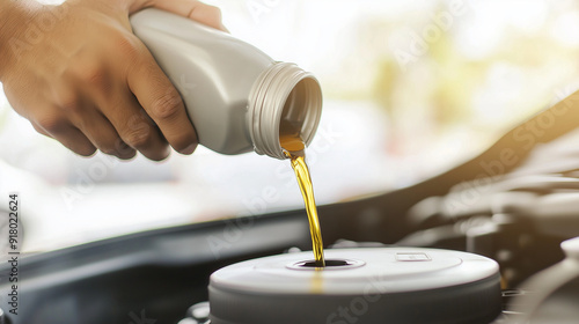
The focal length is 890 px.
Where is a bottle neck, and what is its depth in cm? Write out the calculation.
Position in the image: (283, 107)
Endpoints: (263, 153), (300, 68)
Size in pixels = √((300 − 263)² + (153 − 68)²) = 93 px
True size ≈ 5.8 cm
Depth = focal length × true size ÷ size in pixels = 890 × 5.8 ÷ 93 = 55.5 cm
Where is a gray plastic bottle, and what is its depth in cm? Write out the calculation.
Position in the image: (231, 85)
Endpoints: (131, 17), (312, 138)
Size in pixels = √((312 − 131)² + (138 − 17)²) = 218 px
True size ≈ 14.1 cm
Depth = focal length × true size ÷ size in pixels = 890 × 14.1 ÷ 218 = 57.6 cm
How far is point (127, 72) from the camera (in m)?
0.596
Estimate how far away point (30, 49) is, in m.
0.622
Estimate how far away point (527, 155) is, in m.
0.820
